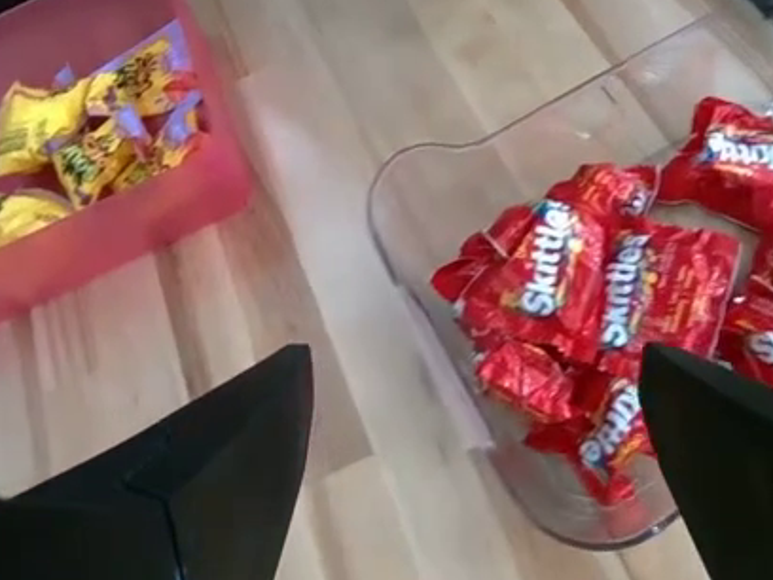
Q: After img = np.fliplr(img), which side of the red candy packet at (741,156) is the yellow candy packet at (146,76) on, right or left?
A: Right.
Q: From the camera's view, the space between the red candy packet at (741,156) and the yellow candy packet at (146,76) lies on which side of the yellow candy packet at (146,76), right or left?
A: Right.
